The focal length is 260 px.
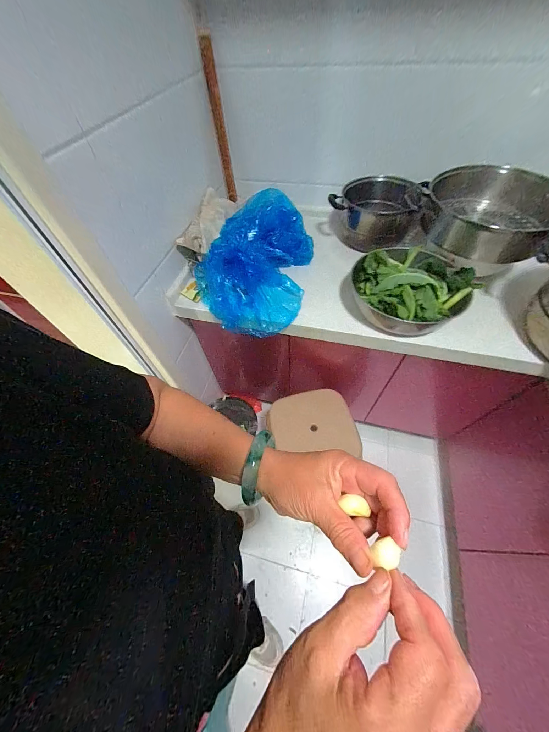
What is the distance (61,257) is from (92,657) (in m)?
0.617

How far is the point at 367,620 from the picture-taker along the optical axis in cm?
15.0

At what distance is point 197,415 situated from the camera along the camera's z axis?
307 millimetres

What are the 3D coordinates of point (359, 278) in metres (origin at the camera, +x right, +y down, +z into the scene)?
(0.267, -0.276, 0.830)

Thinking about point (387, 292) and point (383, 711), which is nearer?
point (383, 711)

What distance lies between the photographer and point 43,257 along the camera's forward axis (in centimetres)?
53.6

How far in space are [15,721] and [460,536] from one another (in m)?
1.317

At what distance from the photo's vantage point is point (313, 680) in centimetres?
13.6

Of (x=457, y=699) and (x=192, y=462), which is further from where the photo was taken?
(x=192, y=462)

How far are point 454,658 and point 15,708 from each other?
338 millimetres

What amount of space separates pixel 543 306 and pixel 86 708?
1.012m

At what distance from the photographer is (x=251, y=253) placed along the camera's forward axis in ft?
2.710

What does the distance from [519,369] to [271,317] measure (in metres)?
0.666

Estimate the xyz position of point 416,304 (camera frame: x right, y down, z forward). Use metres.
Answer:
(0.376, -0.163, 0.695)

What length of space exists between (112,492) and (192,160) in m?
1.117

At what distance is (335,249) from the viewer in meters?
0.963

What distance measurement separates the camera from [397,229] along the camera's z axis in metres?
0.851

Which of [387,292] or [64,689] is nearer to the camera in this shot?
[64,689]

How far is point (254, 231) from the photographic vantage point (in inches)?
31.28

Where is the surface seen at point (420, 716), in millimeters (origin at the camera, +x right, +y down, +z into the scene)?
(65, 157, 118)

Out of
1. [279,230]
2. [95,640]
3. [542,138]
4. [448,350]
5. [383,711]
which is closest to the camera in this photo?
[383,711]

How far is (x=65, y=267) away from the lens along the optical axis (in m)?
0.544

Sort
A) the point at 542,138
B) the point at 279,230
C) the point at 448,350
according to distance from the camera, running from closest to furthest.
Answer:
the point at 448,350, the point at 279,230, the point at 542,138
